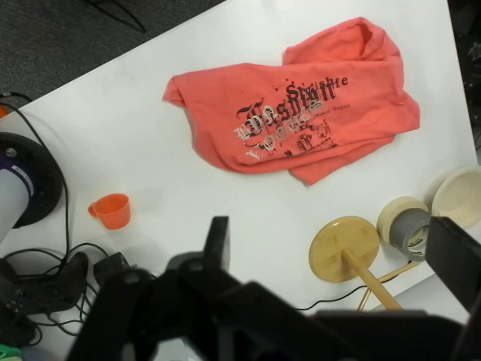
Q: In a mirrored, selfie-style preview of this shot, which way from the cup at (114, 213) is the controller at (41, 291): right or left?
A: right
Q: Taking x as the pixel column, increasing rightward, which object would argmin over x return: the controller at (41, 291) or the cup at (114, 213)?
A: the controller
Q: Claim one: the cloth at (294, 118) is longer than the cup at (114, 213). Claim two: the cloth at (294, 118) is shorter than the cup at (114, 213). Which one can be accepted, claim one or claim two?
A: claim one
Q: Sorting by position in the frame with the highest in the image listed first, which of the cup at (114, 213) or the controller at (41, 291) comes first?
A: the cup
